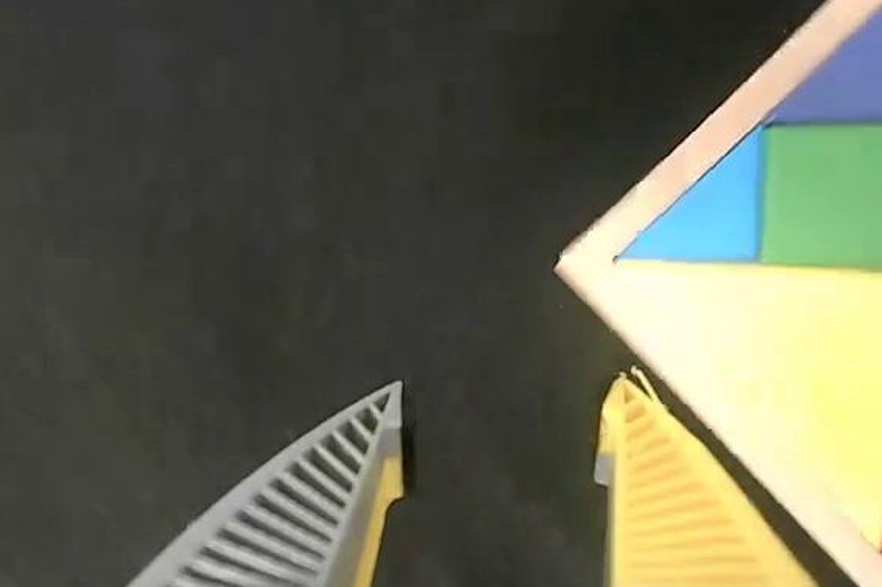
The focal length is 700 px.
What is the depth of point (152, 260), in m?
0.227
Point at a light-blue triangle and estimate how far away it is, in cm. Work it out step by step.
Pixel: (713, 223)
Edges: (688, 191), (752, 260)
Apparent span = √((752 − 688)² + (260 − 191)²) = 94 px
Physical span ≈ 2.3 cm
Distance = focal length × physical span ÷ apparent span = 700 × 2.3 ÷ 94 = 17.1 cm
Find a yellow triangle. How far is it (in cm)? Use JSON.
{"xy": [782, 355], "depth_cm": 17.5}
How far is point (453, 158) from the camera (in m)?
0.198
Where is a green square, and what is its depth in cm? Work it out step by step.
Pixel: (844, 188)
Edges: (842, 266), (848, 124)
Apparent span = √((848 − 842)² + (266 − 124)²) = 142 px
Physical span ≈ 3.4 cm
Distance = focal length × physical span ÷ apparent span = 700 × 3.4 ÷ 142 = 16.8 cm
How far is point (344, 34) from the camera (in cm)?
20.4
